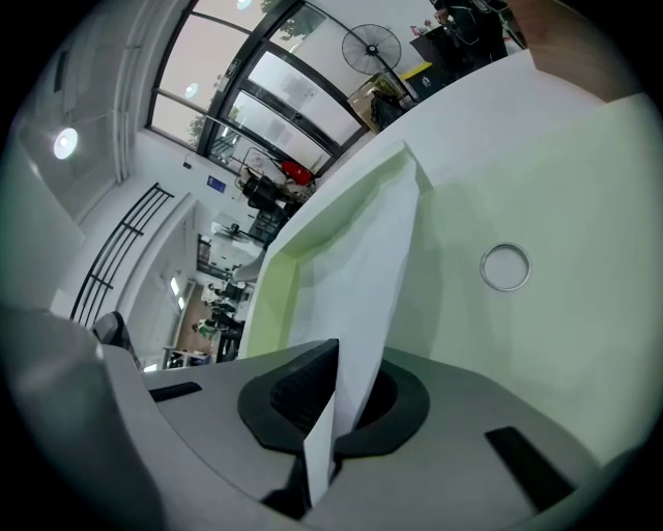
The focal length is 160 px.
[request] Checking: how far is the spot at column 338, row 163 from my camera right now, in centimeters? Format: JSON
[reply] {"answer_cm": 267.7}
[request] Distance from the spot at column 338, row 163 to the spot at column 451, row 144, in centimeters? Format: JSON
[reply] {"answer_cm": 313.1}
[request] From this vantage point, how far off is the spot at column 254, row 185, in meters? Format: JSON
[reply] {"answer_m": 1.906}
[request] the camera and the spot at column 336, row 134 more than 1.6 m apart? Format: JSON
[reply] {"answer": true}
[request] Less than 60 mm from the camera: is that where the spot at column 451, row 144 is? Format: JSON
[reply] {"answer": false}
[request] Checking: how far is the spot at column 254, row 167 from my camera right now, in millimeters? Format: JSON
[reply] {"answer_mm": 2475}
